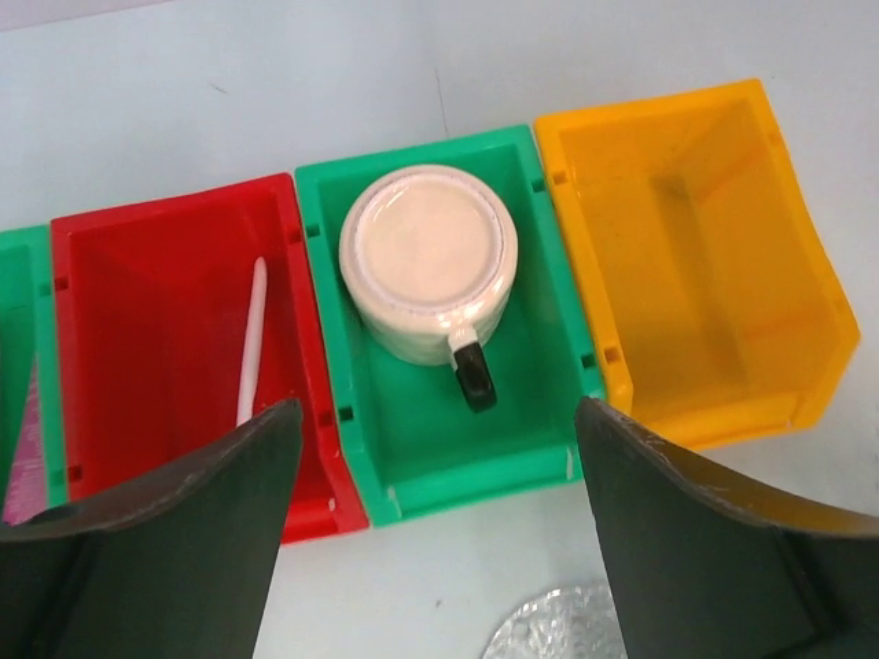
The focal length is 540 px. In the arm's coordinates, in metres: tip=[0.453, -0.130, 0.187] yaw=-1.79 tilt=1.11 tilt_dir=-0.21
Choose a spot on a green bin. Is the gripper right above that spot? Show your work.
Green bin: pixel (412, 440)
Going straight down, the gripper lands at: (446, 430)
Error right in the image ≈ -0.020 m
Error up in the image ≈ -0.007 m
Image right, in the arm's axes = (cos(yaw), sin(yaw)) = (cos(-1.79), sin(-1.79)) = (-0.217, -0.976)
Image up, in the arm's axes = (-sin(yaw), cos(yaw)) = (0.976, -0.217)
Move = error right · image right + error up · image up = -0.020 · (-0.217, -0.976) + (-0.007) · (0.976, -0.217) = (-0.002, 0.021) m
Goal = tip + move = (0.453, -0.130) + (-0.002, 0.021) = (0.451, -0.109) m
Distance to move = √((-0.002)² + 0.021²) = 0.021 m
Lined up (within 0.02 m)? 0.021 ≥ 0.02, so no
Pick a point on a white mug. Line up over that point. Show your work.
White mug: pixel (429, 256)
Going straight down, the gripper lands at: (446, 430)
Error right in the image ≈ -0.007 m
Error up in the image ≈ 0.075 m
Image right, in the arm's axes = (cos(yaw), sin(yaw)) = (cos(-1.79), sin(-1.79)) = (-0.217, -0.976)
Image up, in the arm's axes = (-sin(yaw), cos(yaw)) = (0.976, -0.217)
Move = error right · image right + error up · image up = -0.007 · (-0.217, -0.976) + 0.075 · (0.976, -0.217) = (0.075, -0.009) m
Goal = tip + move = (0.453, -0.130) + (0.075, -0.009) = (0.528, -0.139) m
Distance to move = √(0.075² + (-0.009)²) = 0.076 m
Lined up before moving (within 0.02 m)? 0.076 ≥ 0.02, so no
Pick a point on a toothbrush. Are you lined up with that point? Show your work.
Toothbrush: pixel (252, 343)
Going straight down, the gripper lands at: (446, 430)
Error right in the image ≈ -0.109 m
Error up in the image ≈ 0.046 m
Image right, in the arm's axes = (cos(yaw), sin(yaw)) = (cos(-1.79), sin(-1.79)) = (-0.217, -0.976)
Image up, in the arm's axes = (-sin(yaw), cos(yaw)) = (0.976, -0.217)
Move = error right · image right + error up · image up = -0.109 · (-0.217, -0.976) + 0.046 · (0.976, -0.217) = (0.069, 0.096) m
Goal = tip + move = (0.453, -0.130) + (0.069, 0.096) = (0.522, -0.034) m
Distance to move = √(0.069² + 0.096²) = 0.118 m
Lined up (within 0.02 m)? 0.118 ≥ 0.02, so no
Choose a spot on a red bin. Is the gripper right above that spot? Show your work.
Red bin: pixel (151, 275)
Going straight down, the gripper lands at: (446, 430)
Error right in the image ≈ -0.177 m
Error up in the image ≈ 0.092 m
Image right, in the arm's axes = (cos(yaw), sin(yaw)) = (cos(-1.79), sin(-1.79)) = (-0.217, -0.976)
Image up, in the arm's axes = (-sin(yaw), cos(yaw)) = (0.976, -0.217)
Move = error right · image right + error up · image up = -0.177 · (-0.217, -0.976) + 0.092 · (0.976, -0.217) = (0.128, 0.153) m
Goal = tip + move = (0.453, -0.130) + (0.128, 0.153) = (0.581, 0.023) m
Distance to move = √(0.128² + 0.153²) = 0.199 m
Lined up (within 0.02 m)? 0.199 ≥ 0.02, so no
